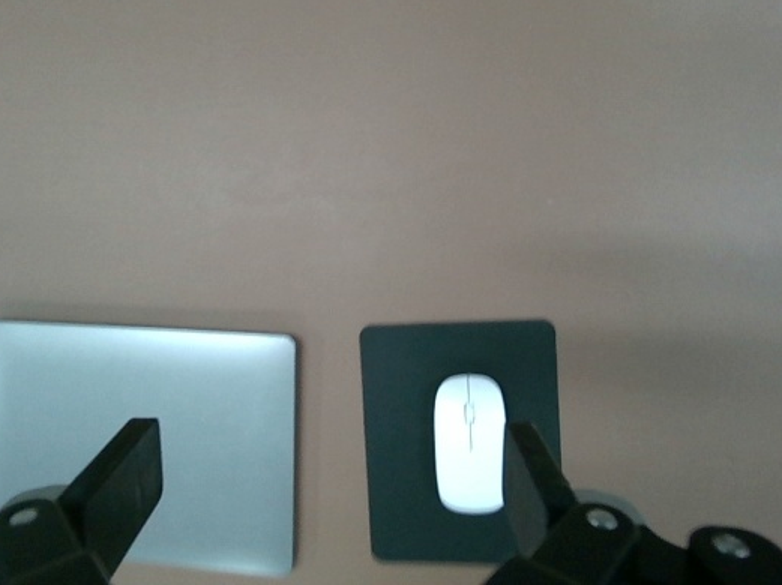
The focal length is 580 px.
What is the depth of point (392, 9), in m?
0.499
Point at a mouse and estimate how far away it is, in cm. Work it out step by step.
Position in the image: (469, 405)
Opposite edges: (469, 372), (469, 513)
Size in the image = 513 − 372 = 141 px
True size ≈ 11.3 cm
Distance from the camera = focal length × true size / size in the image = 580 × 11.3 / 141 = 46.5 cm
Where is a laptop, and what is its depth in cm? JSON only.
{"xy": [60, 383], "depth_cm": 53.2}
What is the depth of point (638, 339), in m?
0.476
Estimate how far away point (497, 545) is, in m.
0.492
